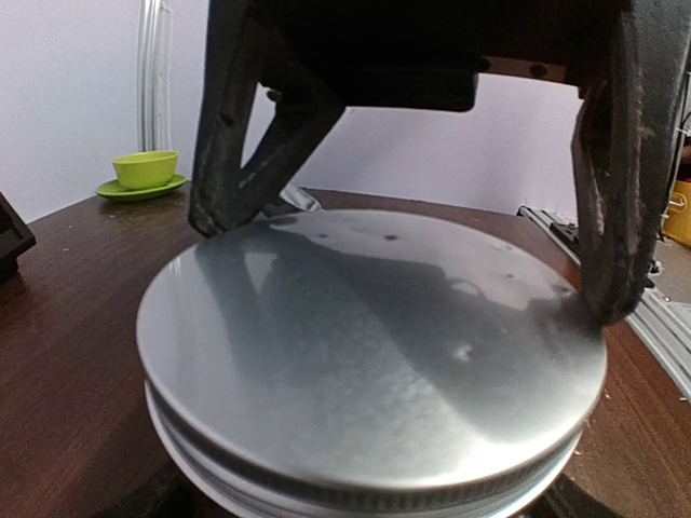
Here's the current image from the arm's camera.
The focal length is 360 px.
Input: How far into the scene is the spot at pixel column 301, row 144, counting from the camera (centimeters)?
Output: approximately 11.1 centimeters
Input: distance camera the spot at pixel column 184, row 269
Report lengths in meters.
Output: approximately 0.066 meters
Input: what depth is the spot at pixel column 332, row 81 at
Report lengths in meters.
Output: approximately 0.118 meters
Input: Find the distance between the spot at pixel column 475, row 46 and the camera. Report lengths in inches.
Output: approximately 3.7 inches
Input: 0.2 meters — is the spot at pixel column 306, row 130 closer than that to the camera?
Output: yes
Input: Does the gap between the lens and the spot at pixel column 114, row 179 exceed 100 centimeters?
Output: no
